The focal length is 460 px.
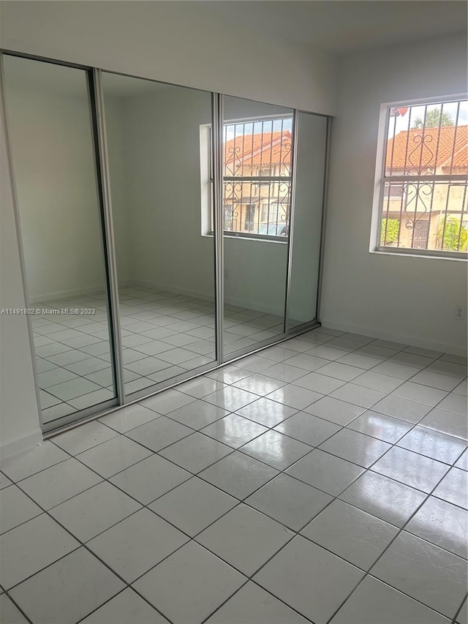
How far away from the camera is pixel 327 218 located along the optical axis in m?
4.62

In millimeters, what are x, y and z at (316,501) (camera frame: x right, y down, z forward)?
(390, 897, 2168)

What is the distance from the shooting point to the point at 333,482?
7.58 ft

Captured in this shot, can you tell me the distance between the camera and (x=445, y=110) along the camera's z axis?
3.87m

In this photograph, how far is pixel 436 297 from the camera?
13.4 feet

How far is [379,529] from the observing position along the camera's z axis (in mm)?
1995

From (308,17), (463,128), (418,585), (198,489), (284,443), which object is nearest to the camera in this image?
(418,585)

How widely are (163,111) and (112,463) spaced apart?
2.23m

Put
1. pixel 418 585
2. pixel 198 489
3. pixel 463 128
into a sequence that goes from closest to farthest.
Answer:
pixel 418 585, pixel 198 489, pixel 463 128

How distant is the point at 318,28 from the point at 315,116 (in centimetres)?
89

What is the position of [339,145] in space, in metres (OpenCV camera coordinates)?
(1.02, -1.60, 4.41)

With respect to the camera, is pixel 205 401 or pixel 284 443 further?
pixel 205 401

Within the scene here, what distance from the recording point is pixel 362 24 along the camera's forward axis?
334 cm

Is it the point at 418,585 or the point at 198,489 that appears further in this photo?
the point at 198,489

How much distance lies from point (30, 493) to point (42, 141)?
185cm

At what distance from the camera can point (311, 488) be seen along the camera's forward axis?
89.0 inches

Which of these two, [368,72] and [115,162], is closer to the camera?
[115,162]

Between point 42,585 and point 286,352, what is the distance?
2.77 m

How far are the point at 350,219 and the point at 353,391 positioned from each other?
1895 mm

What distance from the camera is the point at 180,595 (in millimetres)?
1666

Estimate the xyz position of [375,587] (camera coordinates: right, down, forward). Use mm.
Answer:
(529, 1028, 1711)

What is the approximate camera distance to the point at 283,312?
14.4 ft

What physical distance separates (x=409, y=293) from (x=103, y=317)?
9.13 ft
